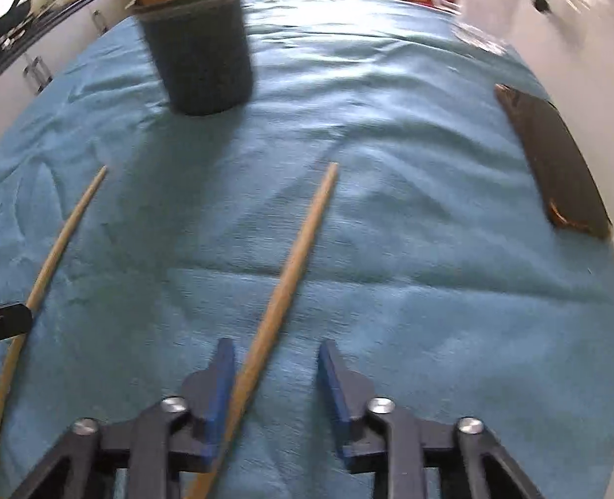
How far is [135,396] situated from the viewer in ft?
0.384

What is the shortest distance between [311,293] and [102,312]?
11.5 centimetres

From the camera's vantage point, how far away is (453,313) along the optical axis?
13.6 centimetres

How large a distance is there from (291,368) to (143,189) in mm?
146

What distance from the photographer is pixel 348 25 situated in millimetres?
288

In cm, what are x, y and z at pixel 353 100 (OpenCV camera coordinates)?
(3.8, -11.4, 21.2)

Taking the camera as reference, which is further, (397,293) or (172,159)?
(172,159)

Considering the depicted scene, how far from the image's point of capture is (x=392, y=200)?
0.167 meters

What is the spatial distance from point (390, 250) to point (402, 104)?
0.426 feet

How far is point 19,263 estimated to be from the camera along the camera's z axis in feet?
0.499

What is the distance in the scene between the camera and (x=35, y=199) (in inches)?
7.11

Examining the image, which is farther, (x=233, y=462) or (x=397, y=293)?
(x=397, y=293)

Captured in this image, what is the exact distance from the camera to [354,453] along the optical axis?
6.4 cm

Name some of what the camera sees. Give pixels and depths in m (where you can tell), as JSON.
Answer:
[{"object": "holder", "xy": [201, 61], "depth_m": 0.166}, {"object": "dark phone", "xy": [556, 165]}]

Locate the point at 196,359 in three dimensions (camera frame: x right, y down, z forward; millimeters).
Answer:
(-51, 51, 127)

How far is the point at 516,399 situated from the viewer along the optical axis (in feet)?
0.368

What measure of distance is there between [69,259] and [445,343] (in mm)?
225

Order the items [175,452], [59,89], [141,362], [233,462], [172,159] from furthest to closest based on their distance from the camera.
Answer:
1. [59,89]
2. [172,159]
3. [141,362]
4. [233,462]
5. [175,452]
